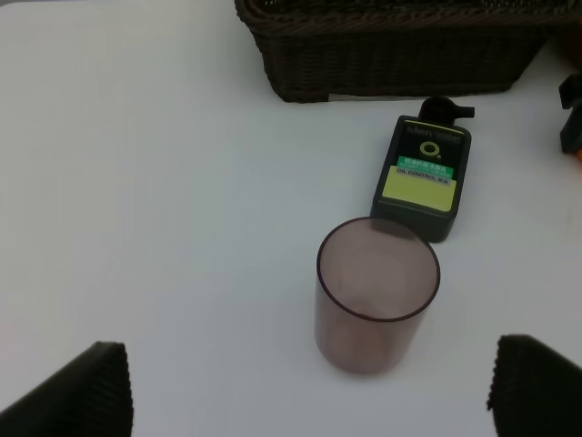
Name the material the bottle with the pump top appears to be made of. Plastic
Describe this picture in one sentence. A translucent purplish-brown cup stands on a white surface in front of a dark pump bottle lying down, with a dark woven basket behind them and black gripper fingers at the lower corners.
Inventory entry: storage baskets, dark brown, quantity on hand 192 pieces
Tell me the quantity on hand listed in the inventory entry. The quantity on hand is 192 pieces.
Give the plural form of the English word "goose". Geese
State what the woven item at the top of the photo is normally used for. Holding or storing things
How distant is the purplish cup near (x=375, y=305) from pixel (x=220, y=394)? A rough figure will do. The distance is about 122 millimeters.
